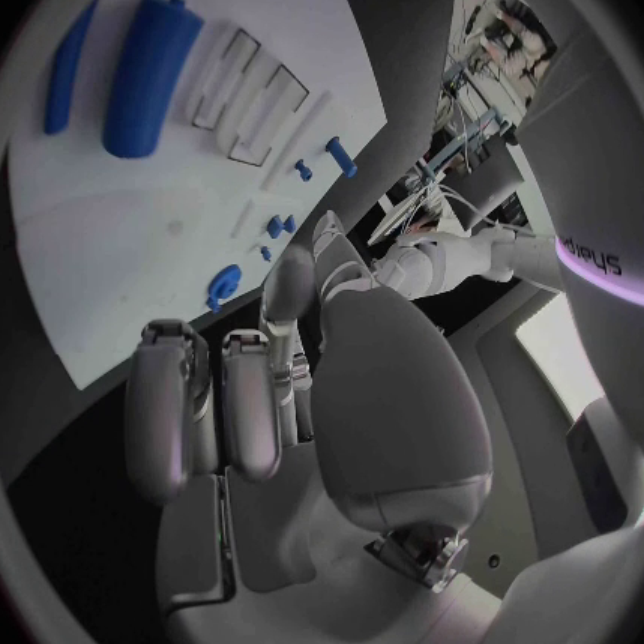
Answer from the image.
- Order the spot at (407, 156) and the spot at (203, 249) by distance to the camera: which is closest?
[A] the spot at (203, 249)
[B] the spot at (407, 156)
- [A] the spot at (203, 249)
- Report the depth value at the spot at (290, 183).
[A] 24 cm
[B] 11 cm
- [A] 24 cm
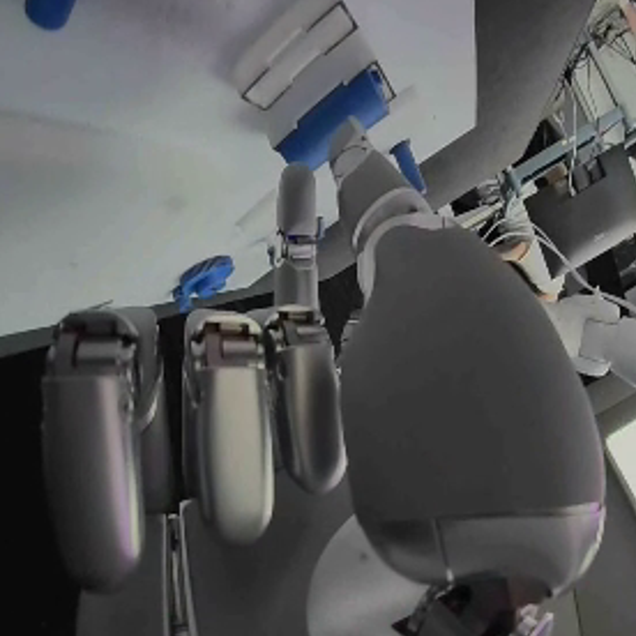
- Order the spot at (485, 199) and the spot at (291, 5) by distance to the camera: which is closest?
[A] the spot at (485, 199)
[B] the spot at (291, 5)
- [B] the spot at (291, 5)
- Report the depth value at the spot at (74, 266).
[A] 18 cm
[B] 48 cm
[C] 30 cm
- [A] 18 cm
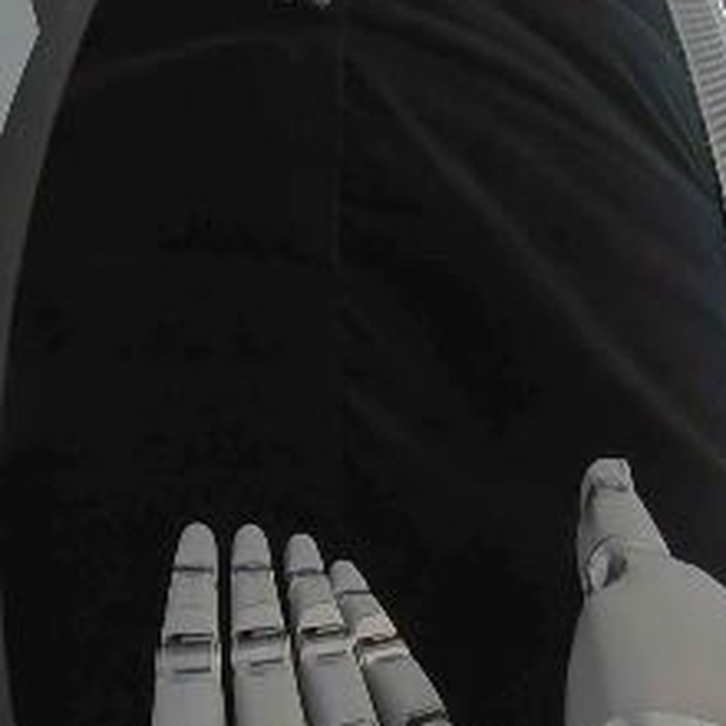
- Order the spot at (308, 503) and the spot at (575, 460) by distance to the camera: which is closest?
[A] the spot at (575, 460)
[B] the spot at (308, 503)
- [B] the spot at (308, 503)
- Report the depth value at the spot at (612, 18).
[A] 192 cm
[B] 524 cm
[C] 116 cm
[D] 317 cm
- [C] 116 cm
